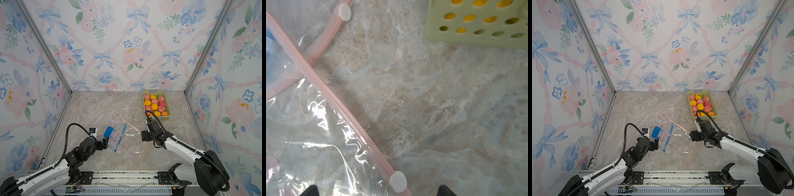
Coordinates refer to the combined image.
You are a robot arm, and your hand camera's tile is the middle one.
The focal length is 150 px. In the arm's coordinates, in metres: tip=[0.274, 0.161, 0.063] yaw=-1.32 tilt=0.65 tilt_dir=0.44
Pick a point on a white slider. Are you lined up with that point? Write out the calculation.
White slider: at (398, 181)
Where the gripper would land if lowered vertically: (386, 174)
Error right in the picture ≈ 0.012 m
Error up in the picture ≈ -0.004 m
Picture right, in the arm's axes = (cos(yaw), sin(yaw)) = (cos(-1.32), sin(-1.32)) = (0.248, -0.969)
Picture up, in the arm's axes = (-sin(yaw), cos(yaw)) = (0.969, 0.248)
Move = error right × picture right + error up × picture up = 0.012 × (0.248, -0.969) + (-0.004) × (0.969, 0.248) = (-0.001, -0.013) m
New position = tip + move = (0.274, 0.161) + (-0.001, -0.013) = (0.273, 0.148) m
Length of the move = √((-0.001)² + (-0.013)²) = 0.013 m
Lined up (within 0.02 m)? 0.013 < 0.02, so yes
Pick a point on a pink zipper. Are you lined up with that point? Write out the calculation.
Pink zipper: at (337, 109)
Where the gripper would land if lowered vertically: (386, 174)
Error right in the picture ≈ -0.047 m
Error up in the picture ≈ 0.059 m
Picture right, in the arm's axes = (cos(yaw), sin(yaw)) = (cos(-1.32), sin(-1.32)) = (0.248, -0.969)
Picture up, in the arm's axes = (-sin(yaw), cos(yaw)) = (0.969, 0.248)
Move = error right × picture right + error up × picture up = -0.047 × (0.248, -0.969) + 0.059 × (0.969, 0.248) = (0.046, 0.060) m
New position = tip + move = (0.274, 0.161) + (0.046, 0.060) = (0.320, 0.221) m
Length of the move = √(0.046² + 0.060²) = 0.076 m
Lined up (within 0.02 m)? 0.076 ≥ 0.02, so no
